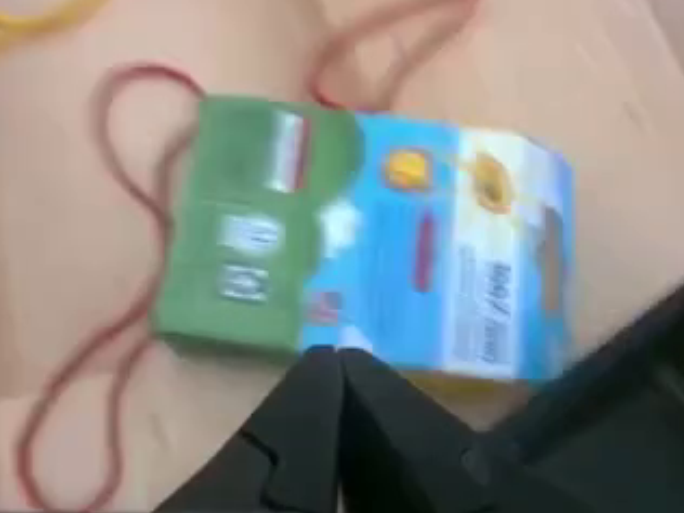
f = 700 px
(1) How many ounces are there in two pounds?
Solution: 32 ounces
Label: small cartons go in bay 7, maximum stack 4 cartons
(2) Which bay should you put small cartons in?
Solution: Small cartons should go in bay 7.
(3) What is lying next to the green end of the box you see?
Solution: A looped red cord is lying next to the green end of the box.
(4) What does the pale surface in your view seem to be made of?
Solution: Light-coloured wood
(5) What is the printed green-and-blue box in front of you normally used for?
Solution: It is normally used to package and hold a product.
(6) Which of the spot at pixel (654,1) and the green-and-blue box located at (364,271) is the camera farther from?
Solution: spot at pixel (654,1)
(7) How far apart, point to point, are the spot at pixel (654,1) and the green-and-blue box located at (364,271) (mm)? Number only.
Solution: 159
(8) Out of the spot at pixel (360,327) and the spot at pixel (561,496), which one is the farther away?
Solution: spot at pixel (360,327)
